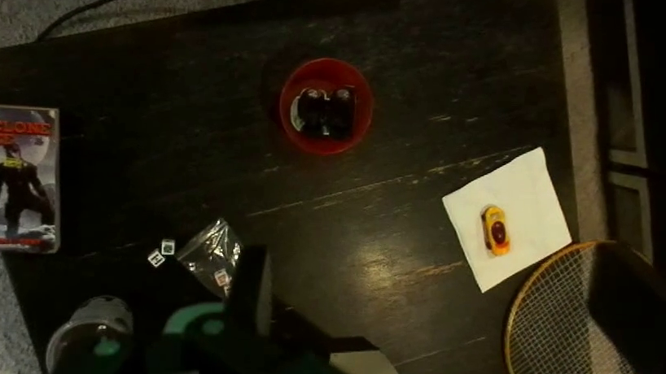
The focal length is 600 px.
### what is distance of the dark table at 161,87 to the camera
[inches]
29.5 in, roughly.

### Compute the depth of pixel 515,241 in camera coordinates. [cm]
Roughly 88.9 cm.

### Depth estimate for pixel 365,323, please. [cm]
Looks like 86.4 cm.

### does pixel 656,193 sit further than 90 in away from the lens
No

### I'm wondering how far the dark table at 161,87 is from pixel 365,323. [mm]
Just about 434 mm.

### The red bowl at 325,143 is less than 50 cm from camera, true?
No

